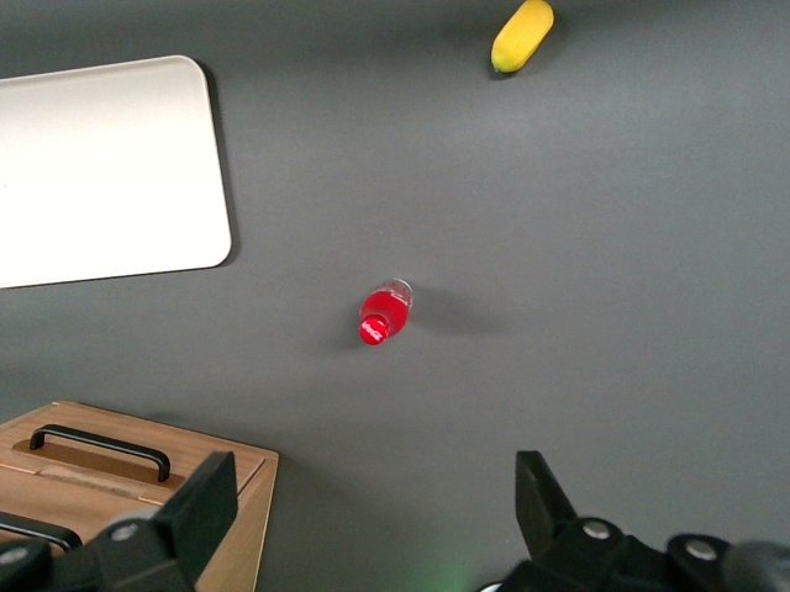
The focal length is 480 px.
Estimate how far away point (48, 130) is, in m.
0.615
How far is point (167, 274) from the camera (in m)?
0.639
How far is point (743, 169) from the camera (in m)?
0.577
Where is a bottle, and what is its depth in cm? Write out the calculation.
Position in the image: (385, 308)
Endpoints: (368, 295), (401, 328)
Span in pixels = √((401 − 368)² + (328 − 295)²) = 47 px
Real span ≈ 5.2 cm
Depth = focal length × real span ÷ span in pixels = 480 × 5.2 ÷ 47 = 53.1 cm
